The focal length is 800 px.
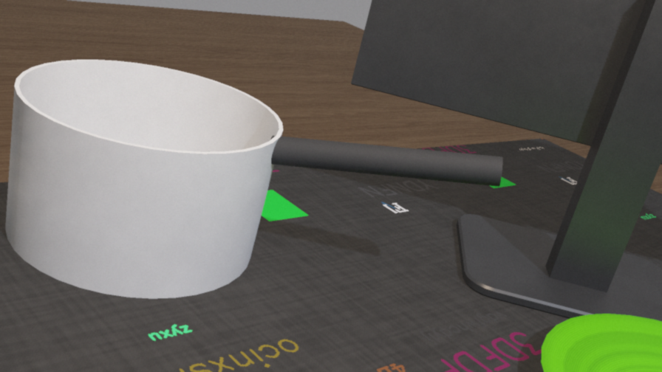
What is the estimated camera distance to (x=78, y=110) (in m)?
0.681

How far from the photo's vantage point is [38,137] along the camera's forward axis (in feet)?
1.773

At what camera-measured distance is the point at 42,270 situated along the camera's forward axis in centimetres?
57.0

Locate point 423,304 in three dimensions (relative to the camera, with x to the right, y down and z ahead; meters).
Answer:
(0.076, 0.098, 0.661)

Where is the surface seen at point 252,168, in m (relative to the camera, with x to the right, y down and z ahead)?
(-0.057, -0.012, 0.576)

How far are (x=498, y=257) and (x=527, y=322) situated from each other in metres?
0.098

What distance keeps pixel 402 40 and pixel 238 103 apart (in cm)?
15.5

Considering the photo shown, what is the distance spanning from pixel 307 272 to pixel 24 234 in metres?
0.222

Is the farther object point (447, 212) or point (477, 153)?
point (477, 153)

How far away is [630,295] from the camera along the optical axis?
29.58 inches

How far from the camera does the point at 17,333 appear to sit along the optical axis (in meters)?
0.500

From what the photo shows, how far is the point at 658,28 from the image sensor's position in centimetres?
65.8

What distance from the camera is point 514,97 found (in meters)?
0.716

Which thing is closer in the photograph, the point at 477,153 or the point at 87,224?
the point at 87,224

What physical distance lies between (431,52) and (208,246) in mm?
274

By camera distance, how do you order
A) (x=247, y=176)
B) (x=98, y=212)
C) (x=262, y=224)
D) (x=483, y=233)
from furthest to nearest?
(x=483, y=233), (x=262, y=224), (x=247, y=176), (x=98, y=212)

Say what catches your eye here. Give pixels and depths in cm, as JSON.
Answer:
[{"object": "pot", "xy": [160, 195], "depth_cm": 53.9}]

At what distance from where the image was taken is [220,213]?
1.872 ft
